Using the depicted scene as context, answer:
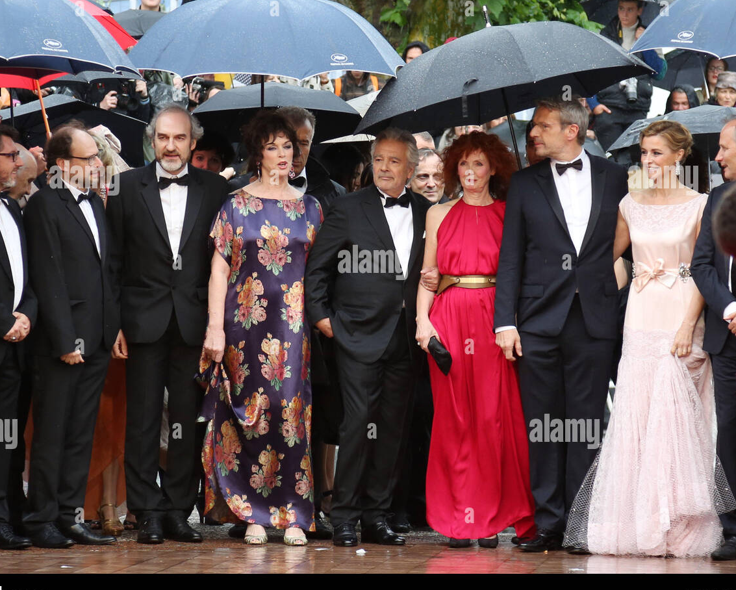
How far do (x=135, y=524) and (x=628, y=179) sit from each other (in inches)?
152

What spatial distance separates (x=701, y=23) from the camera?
7627 millimetres

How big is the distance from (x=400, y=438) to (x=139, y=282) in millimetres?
1822

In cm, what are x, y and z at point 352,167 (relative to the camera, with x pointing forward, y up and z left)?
(933, 92, 11)

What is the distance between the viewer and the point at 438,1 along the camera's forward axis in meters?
12.5

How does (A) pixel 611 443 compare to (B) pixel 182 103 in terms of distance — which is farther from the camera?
(B) pixel 182 103

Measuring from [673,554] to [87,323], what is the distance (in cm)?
358

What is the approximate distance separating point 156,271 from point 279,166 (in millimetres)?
961

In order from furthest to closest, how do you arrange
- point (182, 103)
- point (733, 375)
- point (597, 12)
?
point (597, 12) → point (182, 103) → point (733, 375)

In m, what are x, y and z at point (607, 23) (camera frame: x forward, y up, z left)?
(13.57, 2.86, -2.52)

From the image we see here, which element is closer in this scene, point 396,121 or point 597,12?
point 396,121

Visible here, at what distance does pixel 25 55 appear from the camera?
6939mm

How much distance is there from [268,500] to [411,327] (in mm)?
1342

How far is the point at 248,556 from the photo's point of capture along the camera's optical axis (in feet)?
23.1

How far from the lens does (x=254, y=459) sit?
7727mm

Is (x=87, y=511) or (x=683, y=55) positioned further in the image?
(x=683, y=55)

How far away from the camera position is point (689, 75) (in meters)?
12.8

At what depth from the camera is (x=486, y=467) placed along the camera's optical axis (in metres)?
7.55

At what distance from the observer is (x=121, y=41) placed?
30.6 feet

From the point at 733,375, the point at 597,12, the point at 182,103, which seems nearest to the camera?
the point at 733,375

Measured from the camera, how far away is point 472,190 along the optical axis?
7.76 m

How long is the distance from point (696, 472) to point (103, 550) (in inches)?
131
